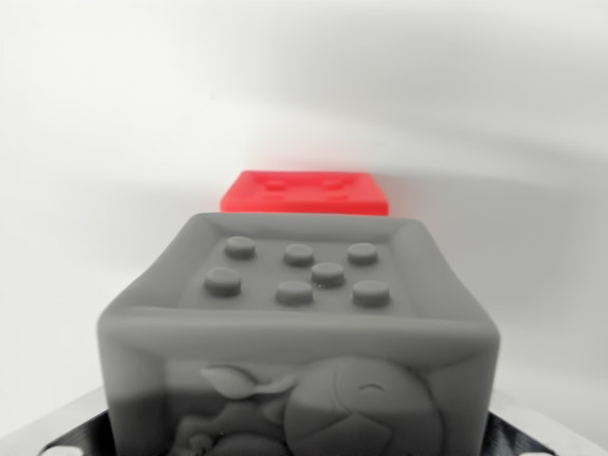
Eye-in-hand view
Point 503,338 appears at a camera distance of 23.0 cm.
The direct distance between point 56,62 and point 589,346 works out to 26.6 cm.
Seen from the camera, point 503,110 lies at a depth of 19.8 cm.
Checking point 589,346 against point 568,15, the one with less depth is point 568,15.
Point 143,163 lies at roughly 20.6 cm from the camera.
Straight-line distance, point 503,338 to point 241,40: 17.8 cm.
